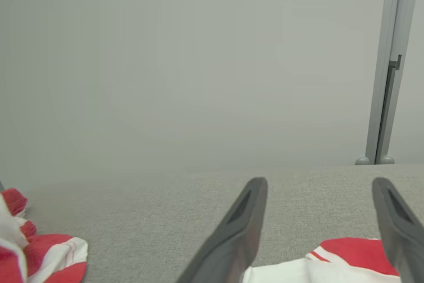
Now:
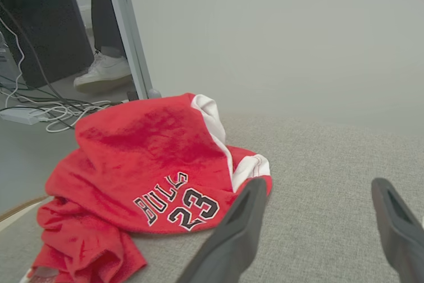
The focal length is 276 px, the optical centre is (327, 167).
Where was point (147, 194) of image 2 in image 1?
out of view
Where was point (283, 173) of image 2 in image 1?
[104, 253]
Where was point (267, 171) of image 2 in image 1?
[83, 257]
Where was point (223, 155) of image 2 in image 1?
[12, 254]
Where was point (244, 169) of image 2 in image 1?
[50, 262]
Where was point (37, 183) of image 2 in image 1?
out of view
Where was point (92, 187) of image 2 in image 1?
out of view
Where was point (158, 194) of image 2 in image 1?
out of view
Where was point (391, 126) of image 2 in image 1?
[268, 160]
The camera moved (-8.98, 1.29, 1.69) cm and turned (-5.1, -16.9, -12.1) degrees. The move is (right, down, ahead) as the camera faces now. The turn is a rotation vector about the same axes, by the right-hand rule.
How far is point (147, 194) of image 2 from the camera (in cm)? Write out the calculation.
Same point in image 1: out of view, so can't triangulate
Depth by eye: about 23.0 cm
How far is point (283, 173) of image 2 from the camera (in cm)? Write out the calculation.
Same point in image 1: (104, 253)
Lens distortion: too large to triangulate
Depth by eye: about 28.8 cm
